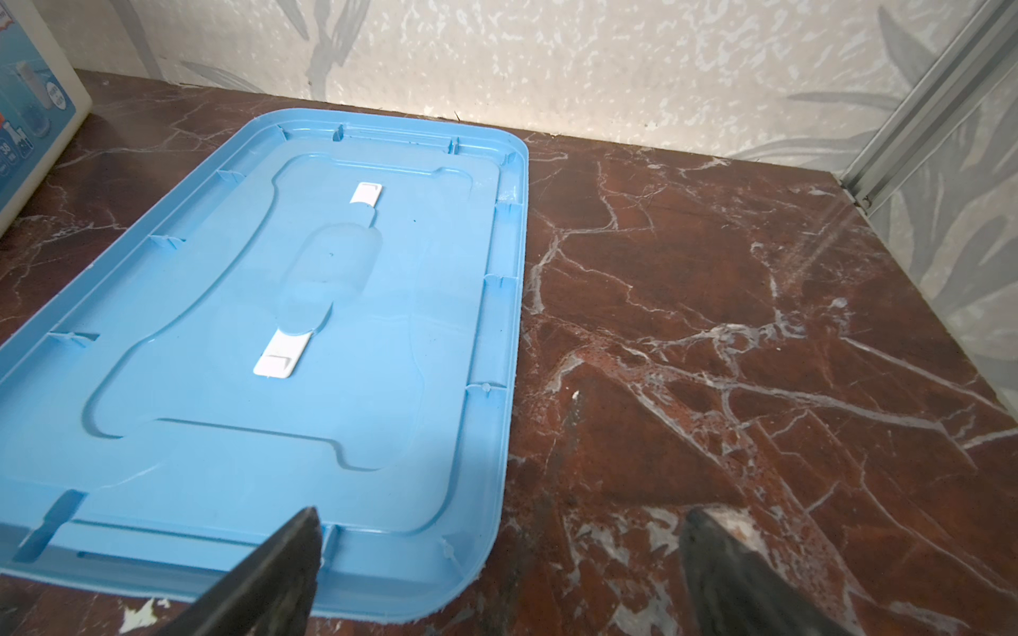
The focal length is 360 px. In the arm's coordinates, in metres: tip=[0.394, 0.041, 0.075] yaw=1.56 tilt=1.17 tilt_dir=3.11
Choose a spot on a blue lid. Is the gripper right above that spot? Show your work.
Blue lid: at (275, 330)
Going straight down, the gripper lands at: (484, 560)
Error right in the image: about -0.118 m
Error up in the image: about 0.104 m
Image right, in the arm's axes = (cos(yaw), sin(yaw)) = (cos(1.56), sin(1.56)) = (0.011, 1.000)
Image up, in the arm's axes = (-sin(yaw), cos(yaw)) = (-1.000, 0.011)
Move = error right * image right + error up * image up = -0.118 * (0.011, 1.000) + 0.104 * (-1.000, 0.011) = (-0.105, -0.117) m
Target = tip + move = (0.394, 0.041) + (-0.105, -0.117) = (0.289, -0.076) m
Length of the move = sqrt((-0.105)^2 + (-0.117)^2) = 0.157 m
Lined up (within 0.02 m)? 0.157 >= 0.02, so no
